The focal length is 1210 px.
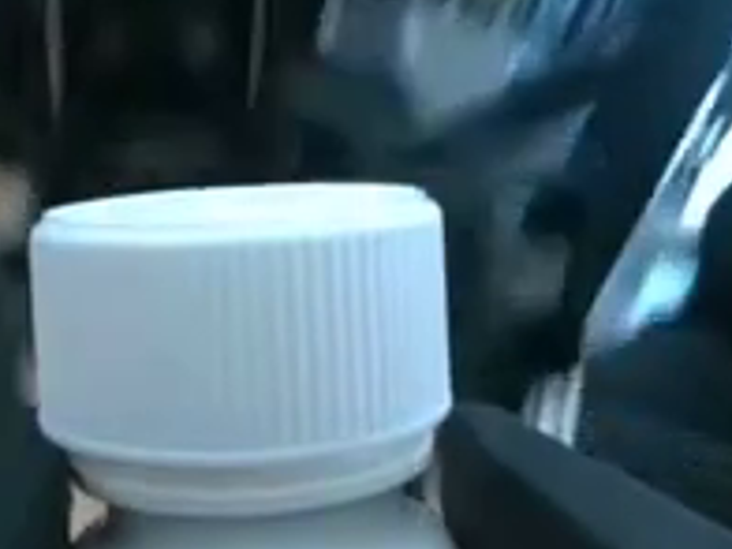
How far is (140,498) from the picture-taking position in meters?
0.093

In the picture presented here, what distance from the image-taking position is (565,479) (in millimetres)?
92

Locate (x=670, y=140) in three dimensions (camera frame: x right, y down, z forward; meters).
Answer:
(0.132, -0.061, 0.573)

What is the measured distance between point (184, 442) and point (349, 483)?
13mm

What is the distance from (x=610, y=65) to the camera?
56.9cm

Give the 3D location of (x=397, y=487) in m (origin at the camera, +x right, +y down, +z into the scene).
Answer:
(0.002, 0.018, 0.102)

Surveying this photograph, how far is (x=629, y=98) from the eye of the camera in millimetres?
571

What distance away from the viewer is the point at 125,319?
0.297 ft

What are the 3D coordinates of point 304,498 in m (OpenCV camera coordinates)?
(-0.005, 0.017, 0.093)

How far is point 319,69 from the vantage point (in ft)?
0.877

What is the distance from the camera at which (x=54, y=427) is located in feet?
0.313

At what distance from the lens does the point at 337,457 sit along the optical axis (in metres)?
0.093

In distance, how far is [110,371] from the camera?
0.300 feet
